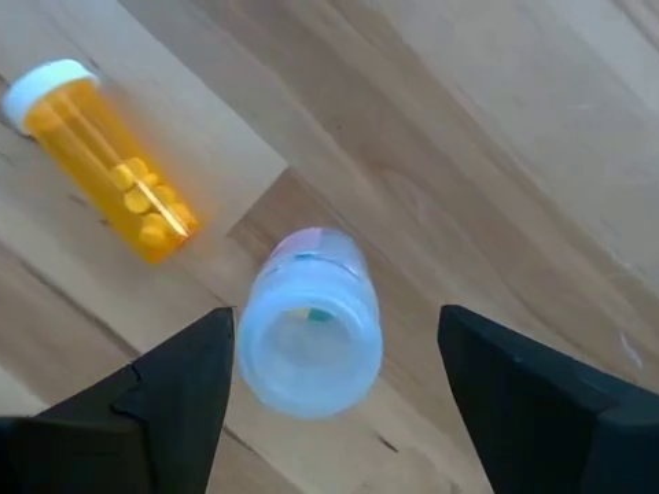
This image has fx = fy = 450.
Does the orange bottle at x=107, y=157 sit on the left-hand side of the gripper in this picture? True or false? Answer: true
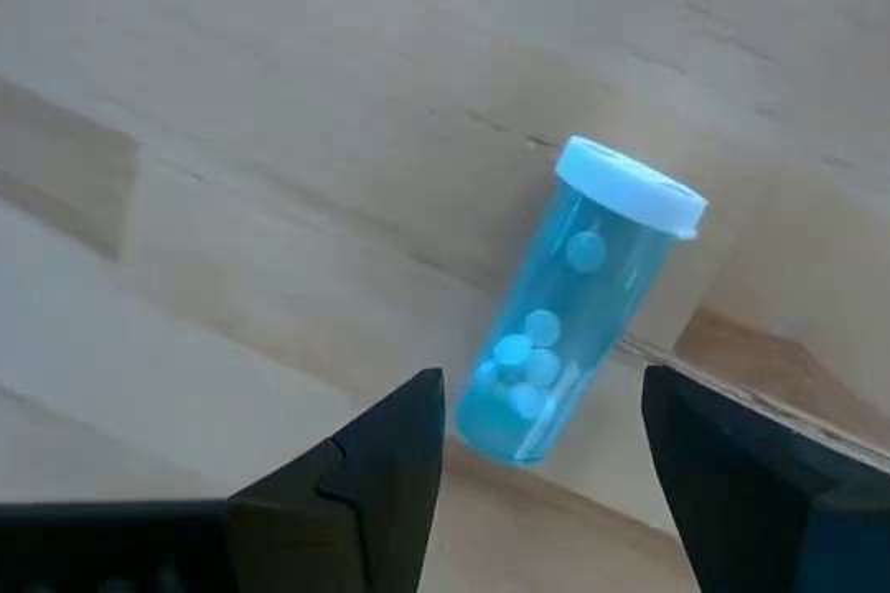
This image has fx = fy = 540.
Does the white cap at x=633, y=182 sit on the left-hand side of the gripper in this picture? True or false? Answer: false
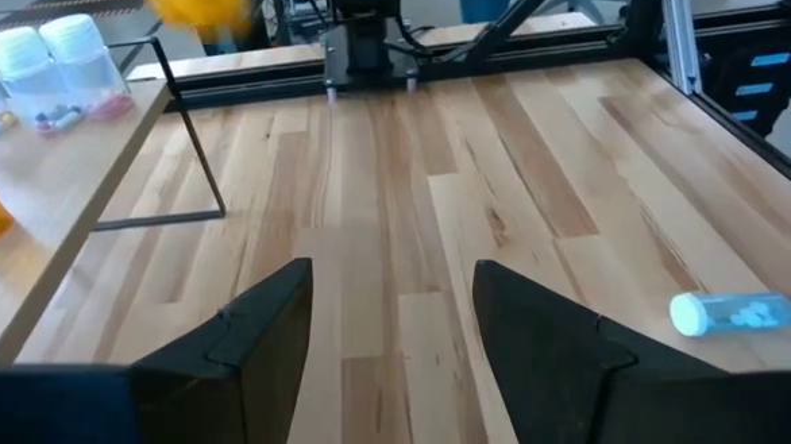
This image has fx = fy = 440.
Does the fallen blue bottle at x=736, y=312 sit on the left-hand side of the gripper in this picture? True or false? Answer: false
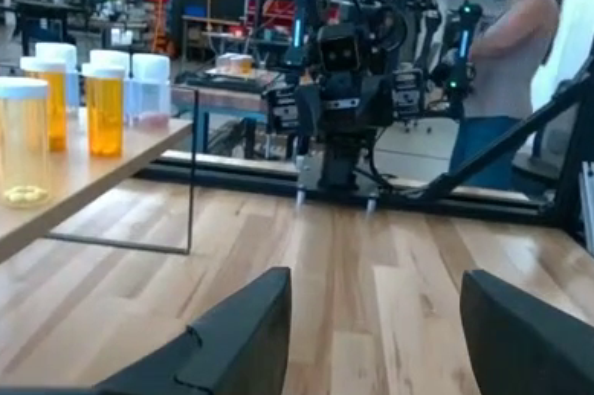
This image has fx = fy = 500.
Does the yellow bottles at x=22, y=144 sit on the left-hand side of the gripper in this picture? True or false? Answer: true
